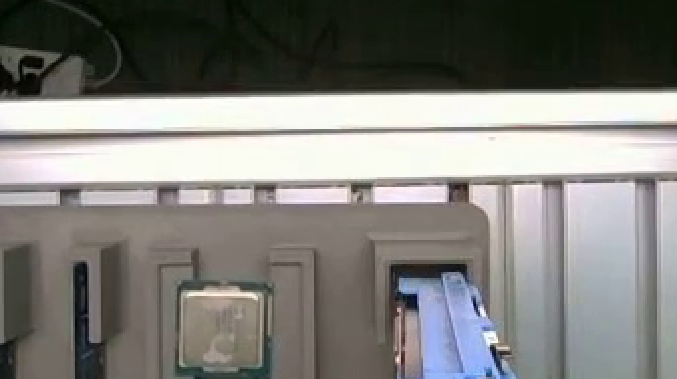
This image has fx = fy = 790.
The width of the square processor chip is 3.6 cm.
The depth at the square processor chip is 30.2 cm.
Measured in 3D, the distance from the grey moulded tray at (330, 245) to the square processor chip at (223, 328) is 5.2 cm.
